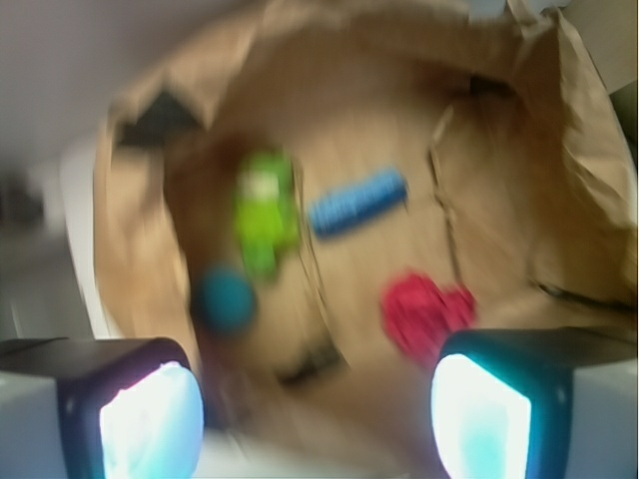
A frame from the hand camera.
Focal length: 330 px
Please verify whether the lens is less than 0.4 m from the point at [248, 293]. Yes.
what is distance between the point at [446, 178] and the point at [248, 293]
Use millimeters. ~161 mm.
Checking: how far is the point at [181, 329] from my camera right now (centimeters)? ~13.2 cm.
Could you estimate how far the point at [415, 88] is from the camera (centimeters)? ~22.9 cm.
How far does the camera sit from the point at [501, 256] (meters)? ~0.229 m.
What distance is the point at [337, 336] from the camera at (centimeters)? ~22.7 cm.
